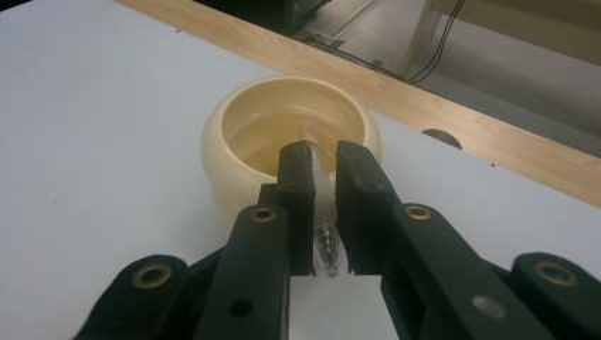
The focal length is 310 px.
Depth estimate for the surface at (503, 38), please. (Unit: meters) Round it. Tell me briefly.
Roughly 1.9 m from the viewpoint.
Depth estimate for the surface at (513, 99), please. (Unit: meters) Round it. Tell me briefly.
Roughly 1.5 m from the viewpoint.
Depth estimate for the surface at (484, 84), please. (Unit: meters) Round it. Tell me briefly.
Roughly 1.6 m from the viewpoint.
Depth estimate for the surface at (574, 109), please. (Unit: meters) Round it. Tell me briefly.
Roughly 1.5 m from the viewpoint.
Depth estimate for the surface at (546, 63), please. (Unit: meters) Round it. Tell me briefly.
Roughly 1.7 m from the viewpoint.
How far apart are the surface at (546, 63) and the surface at (513, 99) in real space, point to point (meters)? Round it. Tell me briefly.
approx 0.5 m
